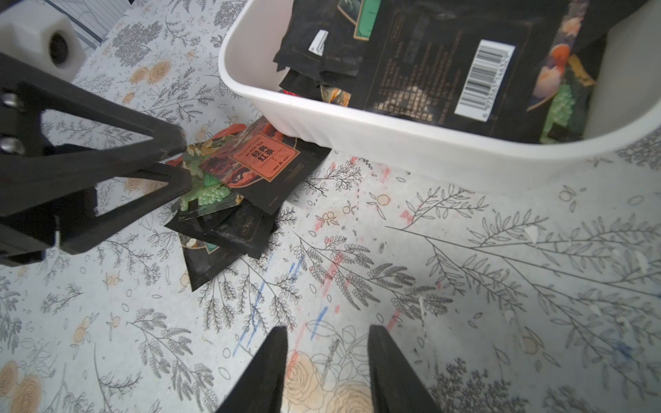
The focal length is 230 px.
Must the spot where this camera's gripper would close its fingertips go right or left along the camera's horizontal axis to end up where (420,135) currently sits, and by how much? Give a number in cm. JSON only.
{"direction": "right", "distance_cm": 4.2}

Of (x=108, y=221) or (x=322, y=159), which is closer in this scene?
(x=108, y=221)

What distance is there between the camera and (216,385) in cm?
15.9

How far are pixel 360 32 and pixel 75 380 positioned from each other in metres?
0.334

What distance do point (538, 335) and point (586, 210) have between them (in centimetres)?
7.2

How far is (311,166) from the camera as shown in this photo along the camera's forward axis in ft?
0.618

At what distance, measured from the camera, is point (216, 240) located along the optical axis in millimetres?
180

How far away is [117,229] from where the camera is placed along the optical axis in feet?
0.485

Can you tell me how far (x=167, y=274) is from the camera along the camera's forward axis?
202 millimetres

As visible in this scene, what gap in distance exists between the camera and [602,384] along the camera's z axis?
0.354ft

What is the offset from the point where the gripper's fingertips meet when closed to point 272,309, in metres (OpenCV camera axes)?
(-0.039, 0.017, 0.070)

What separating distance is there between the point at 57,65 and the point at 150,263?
0.489 ft

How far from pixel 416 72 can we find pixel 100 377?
312 millimetres

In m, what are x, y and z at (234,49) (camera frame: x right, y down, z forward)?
(-0.072, -0.114, 0.180)

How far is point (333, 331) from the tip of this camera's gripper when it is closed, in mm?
59

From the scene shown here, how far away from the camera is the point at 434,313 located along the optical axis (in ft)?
0.448

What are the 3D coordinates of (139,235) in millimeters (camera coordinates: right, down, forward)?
(-184, 27, 228)

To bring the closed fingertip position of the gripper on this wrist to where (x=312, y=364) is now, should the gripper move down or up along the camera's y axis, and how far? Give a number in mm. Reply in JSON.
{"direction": "down", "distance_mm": 42}

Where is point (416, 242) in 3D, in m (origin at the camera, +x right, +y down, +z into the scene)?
(0.058, 0.022, 0.153)

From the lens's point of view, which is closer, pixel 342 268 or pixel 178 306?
pixel 342 268

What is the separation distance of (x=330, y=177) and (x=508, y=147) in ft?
0.386

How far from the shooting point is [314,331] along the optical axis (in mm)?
152

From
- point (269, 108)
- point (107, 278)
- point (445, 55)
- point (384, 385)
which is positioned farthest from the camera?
point (107, 278)

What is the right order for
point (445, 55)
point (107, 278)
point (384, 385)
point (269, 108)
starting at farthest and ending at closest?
point (107, 278) → point (269, 108) → point (445, 55) → point (384, 385)

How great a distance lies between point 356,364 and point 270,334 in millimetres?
78

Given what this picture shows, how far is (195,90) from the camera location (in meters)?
0.282

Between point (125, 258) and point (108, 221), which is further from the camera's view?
point (125, 258)
